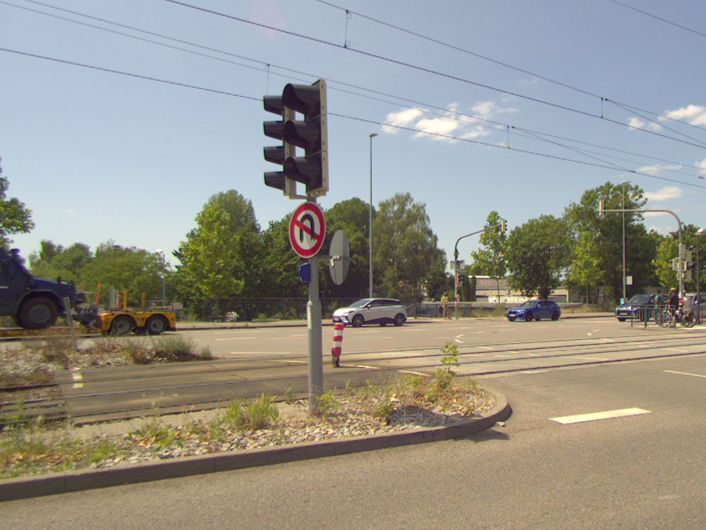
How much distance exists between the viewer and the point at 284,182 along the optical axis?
621 centimetres

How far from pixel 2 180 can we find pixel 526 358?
1098 inches

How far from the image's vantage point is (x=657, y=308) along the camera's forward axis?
25206 mm

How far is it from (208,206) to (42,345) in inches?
904

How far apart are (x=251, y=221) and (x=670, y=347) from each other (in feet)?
188

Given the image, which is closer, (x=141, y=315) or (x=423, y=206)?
(x=141, y=315)

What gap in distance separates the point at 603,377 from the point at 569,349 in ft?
14.6

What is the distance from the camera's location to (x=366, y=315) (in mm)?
30041

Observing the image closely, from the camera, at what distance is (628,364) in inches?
394

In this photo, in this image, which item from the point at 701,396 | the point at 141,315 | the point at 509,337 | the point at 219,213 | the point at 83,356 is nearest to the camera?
the point at 701,396

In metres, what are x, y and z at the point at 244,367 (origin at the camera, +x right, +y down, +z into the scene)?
(-1.88, 1.72, 10.01)

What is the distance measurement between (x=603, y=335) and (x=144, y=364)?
43.2 ft

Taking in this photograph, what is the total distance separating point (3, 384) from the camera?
29.7 feet

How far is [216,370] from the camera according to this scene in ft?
32.3

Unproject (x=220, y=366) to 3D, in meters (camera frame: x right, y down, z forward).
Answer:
(-2.33, 1.74, 10.27)

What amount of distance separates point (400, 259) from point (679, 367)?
5993 centimetres

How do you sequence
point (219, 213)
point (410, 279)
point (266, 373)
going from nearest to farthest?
point (266, 373), point (219, 213), point (410, 279)

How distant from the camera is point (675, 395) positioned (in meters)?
7.07

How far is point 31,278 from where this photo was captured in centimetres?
2164

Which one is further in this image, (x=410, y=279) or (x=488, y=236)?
(x=410, y=279)

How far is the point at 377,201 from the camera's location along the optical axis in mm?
74878

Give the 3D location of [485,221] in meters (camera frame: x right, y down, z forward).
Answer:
(11.31, -3.58, 47.05)

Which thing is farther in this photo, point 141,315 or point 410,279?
point 410,279
